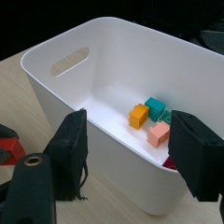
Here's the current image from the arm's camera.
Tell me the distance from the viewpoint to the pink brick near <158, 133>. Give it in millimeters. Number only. 312
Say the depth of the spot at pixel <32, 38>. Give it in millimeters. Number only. 1047
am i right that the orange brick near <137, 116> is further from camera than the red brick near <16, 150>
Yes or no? yes
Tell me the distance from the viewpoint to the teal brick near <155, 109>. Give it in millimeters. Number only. 347
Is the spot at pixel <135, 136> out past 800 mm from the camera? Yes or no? no
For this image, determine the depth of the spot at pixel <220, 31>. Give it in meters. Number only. 1.883
